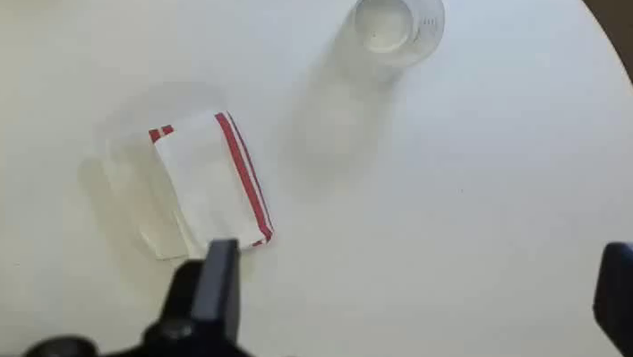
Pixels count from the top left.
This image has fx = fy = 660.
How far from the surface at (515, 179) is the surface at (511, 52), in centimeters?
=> Around 13.5 centimeters, point to point.
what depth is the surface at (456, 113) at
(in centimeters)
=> 69.8 centimeters.
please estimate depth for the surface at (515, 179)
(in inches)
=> 28.2 inches from the camera.
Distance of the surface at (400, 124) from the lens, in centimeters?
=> 69.9 centimeters, roughly.
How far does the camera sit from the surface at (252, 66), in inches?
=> The surface at (252, 66) sits about 26.8 inches away.
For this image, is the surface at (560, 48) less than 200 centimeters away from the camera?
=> yes
